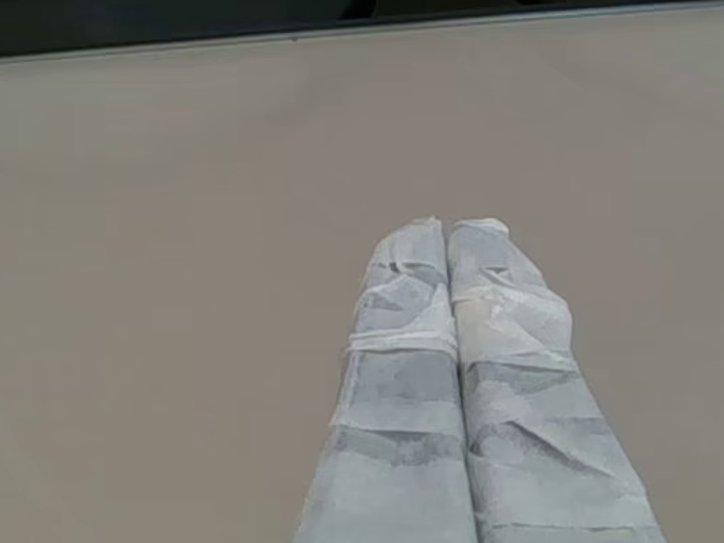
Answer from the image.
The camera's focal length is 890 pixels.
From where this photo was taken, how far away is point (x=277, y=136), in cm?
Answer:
Roughly 30.2 cm.
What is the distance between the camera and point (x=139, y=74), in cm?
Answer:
The camera is 33.3 cm from point (x=139, y=74).
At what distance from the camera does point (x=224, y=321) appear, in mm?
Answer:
251 mm or so.
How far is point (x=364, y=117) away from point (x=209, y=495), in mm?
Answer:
Straight line: 145 mm.
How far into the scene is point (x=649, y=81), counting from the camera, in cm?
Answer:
Looks like 30.7 cm.
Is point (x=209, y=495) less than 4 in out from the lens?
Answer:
no
